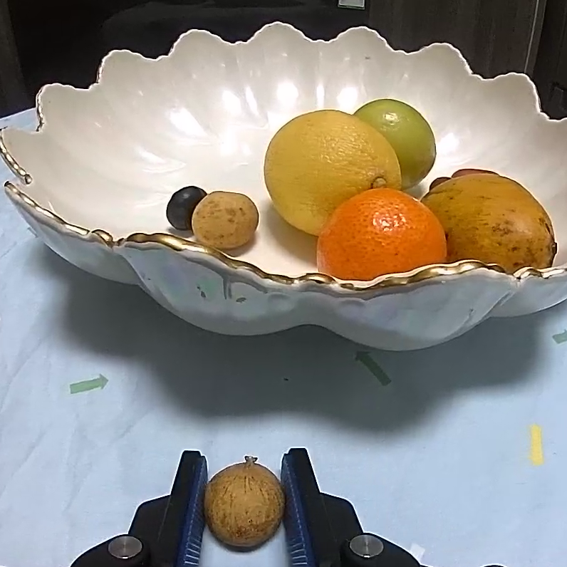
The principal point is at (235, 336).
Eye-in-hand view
quick one: x, y, z of the lemon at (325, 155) from the camera in m? axes x right, y down, z forward.
(0.030, -0.069, 0.146)
